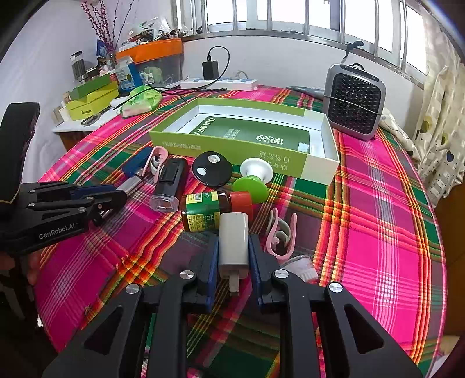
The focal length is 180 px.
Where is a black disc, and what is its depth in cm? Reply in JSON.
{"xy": [212, 169], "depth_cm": 18.4}
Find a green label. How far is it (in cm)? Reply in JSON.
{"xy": [202, 206], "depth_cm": 13.3}
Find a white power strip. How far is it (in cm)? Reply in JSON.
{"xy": [241, 84], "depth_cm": 44.8}
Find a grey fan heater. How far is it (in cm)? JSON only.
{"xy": [354, 93], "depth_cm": 21.7}
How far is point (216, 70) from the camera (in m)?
0.48
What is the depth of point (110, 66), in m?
0.58
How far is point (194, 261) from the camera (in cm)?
8.9
